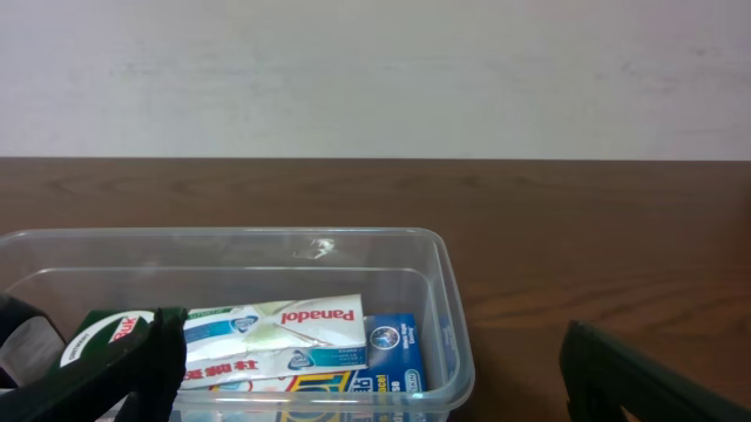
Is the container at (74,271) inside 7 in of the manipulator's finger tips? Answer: no
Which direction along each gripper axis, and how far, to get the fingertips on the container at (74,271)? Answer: 8.9 in left, 3.5 in down, 6.5 in forward
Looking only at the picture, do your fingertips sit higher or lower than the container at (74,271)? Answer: lower
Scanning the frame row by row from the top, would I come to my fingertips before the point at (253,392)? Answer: yes
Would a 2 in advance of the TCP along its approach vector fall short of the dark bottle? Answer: yes
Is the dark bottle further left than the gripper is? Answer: yes
